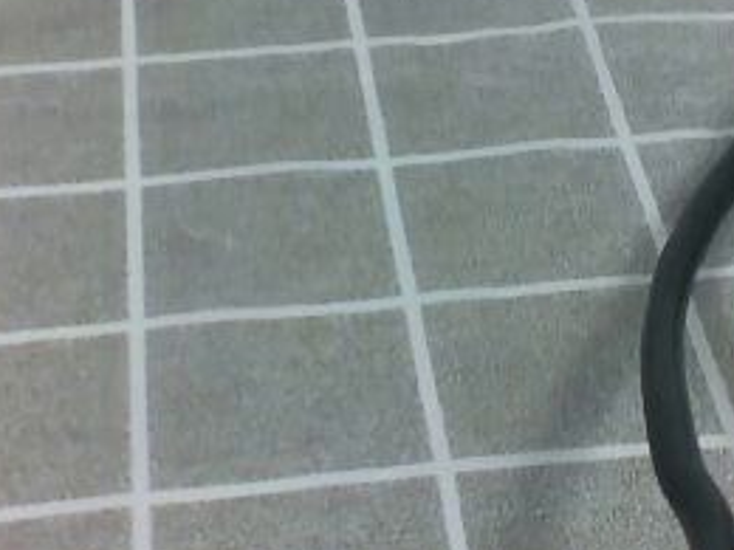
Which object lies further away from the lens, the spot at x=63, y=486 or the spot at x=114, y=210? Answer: the spot at x=114, y=210
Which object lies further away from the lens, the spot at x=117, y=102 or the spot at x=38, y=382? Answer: the spot at x=117, y=102
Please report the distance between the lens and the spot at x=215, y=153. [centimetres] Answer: 33.6 cm
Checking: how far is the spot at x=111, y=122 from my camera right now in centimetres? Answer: 34.5 cm
